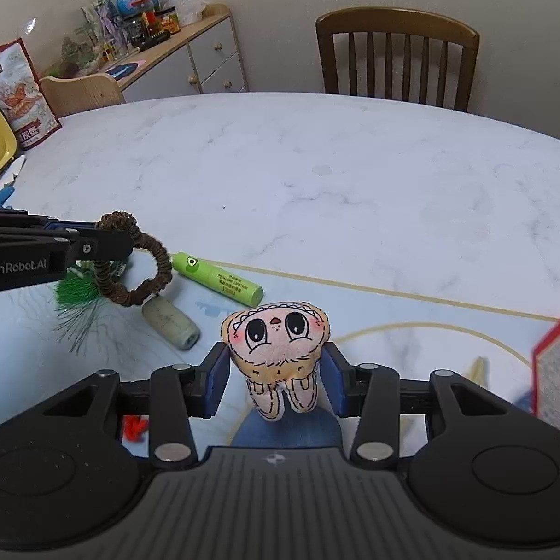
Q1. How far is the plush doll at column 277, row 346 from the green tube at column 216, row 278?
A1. Around 12.4 centimeters.

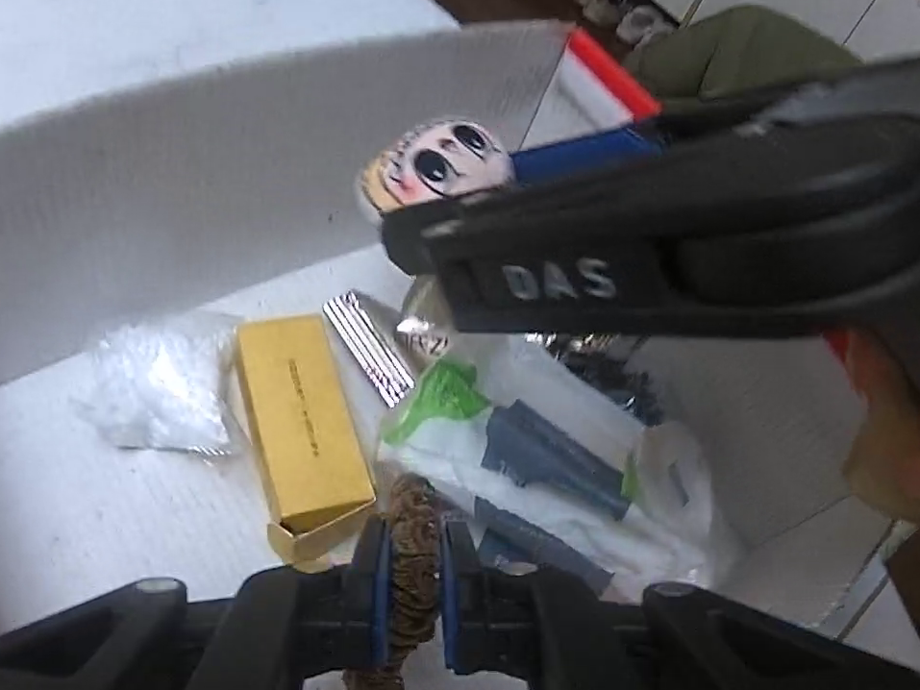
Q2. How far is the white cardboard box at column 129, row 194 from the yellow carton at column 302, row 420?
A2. Around 9.0 centimeters.

